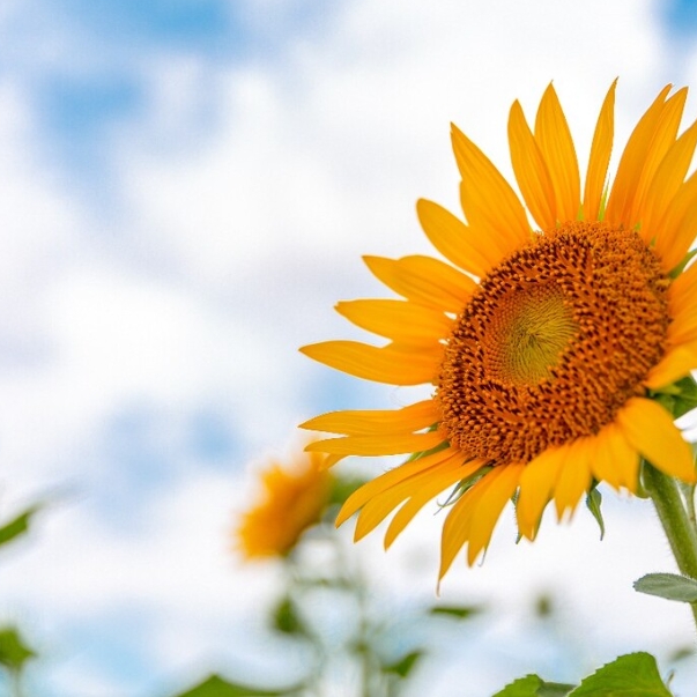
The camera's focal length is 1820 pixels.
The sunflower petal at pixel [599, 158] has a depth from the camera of 59.0 cm.
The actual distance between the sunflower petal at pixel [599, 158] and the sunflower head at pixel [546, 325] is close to 5.7 cm.
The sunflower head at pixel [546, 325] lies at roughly 59.7 cm from the camera.
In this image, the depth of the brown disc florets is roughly 59.1 cm.
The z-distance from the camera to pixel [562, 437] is 56.0 cm.
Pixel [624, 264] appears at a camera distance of 57.6 cm.
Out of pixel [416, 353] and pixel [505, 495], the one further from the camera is pixel [416, 353].
